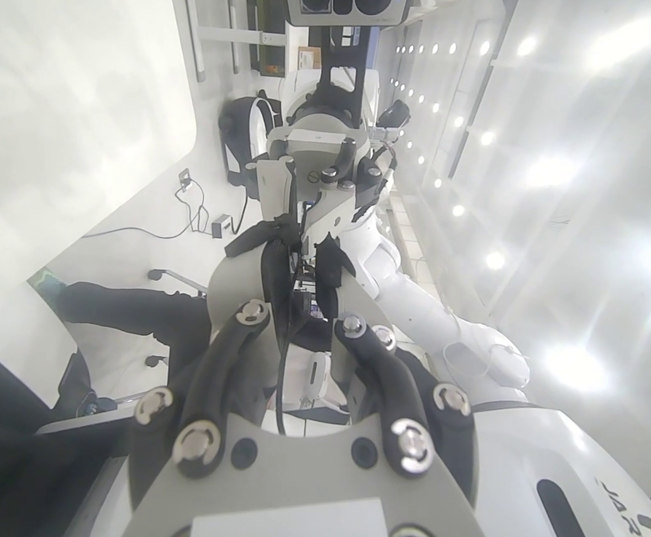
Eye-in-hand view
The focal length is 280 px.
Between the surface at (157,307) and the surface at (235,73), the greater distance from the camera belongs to the surface at (235,73).
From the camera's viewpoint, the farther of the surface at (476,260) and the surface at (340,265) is the surface at (476,260).
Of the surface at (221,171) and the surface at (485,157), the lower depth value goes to the surface at (221,171).
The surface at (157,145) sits 1.3 feet from the camera.
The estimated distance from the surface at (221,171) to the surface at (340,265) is 7.8 feet.
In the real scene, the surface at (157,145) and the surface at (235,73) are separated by 7.8 feet, point to point.
